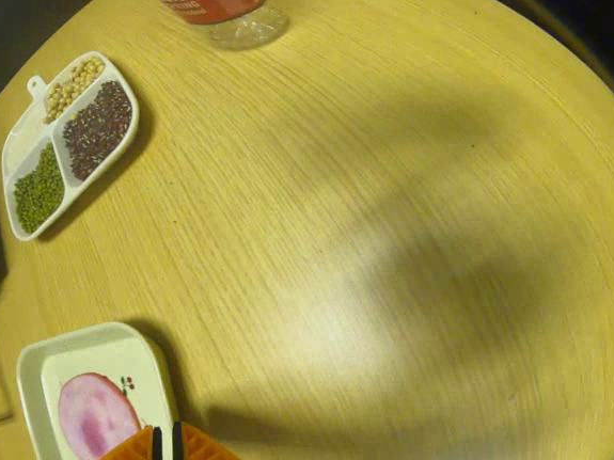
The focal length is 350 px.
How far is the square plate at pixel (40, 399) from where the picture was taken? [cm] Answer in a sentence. The camera sees the square plate at pixel (40, 399) at a depth of 15.1 cm.
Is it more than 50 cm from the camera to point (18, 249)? no
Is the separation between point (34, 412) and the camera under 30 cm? yes
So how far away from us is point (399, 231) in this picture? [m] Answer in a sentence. Measured from the camera, point (399, 231) is 0.133 m away.
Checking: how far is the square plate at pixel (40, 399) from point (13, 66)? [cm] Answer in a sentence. Measured point to point, the square plate at pixel (40, 399) and point (13, 66) are 44.6 cm apart.
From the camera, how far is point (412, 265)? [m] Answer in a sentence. Along the camera's viewing axis, point (412, 265) is 0.129 m out.
